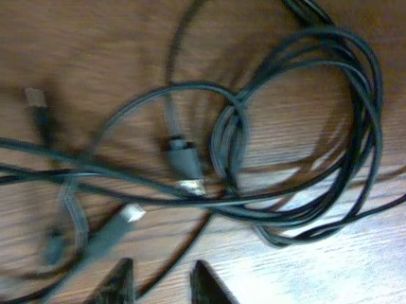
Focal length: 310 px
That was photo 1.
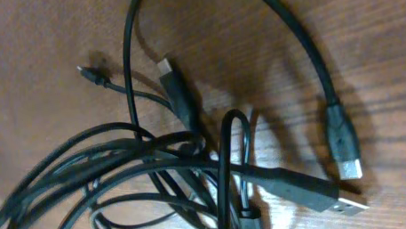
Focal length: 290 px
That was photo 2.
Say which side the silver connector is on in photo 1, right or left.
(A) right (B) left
B

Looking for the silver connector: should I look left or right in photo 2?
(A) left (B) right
B

